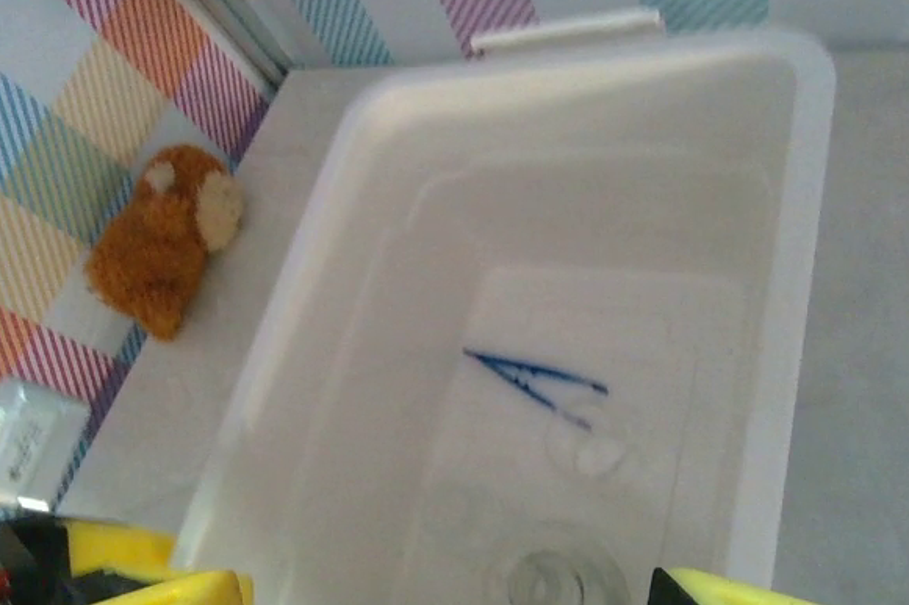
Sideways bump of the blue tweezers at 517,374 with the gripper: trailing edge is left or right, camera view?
left
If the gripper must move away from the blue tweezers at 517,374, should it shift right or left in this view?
left
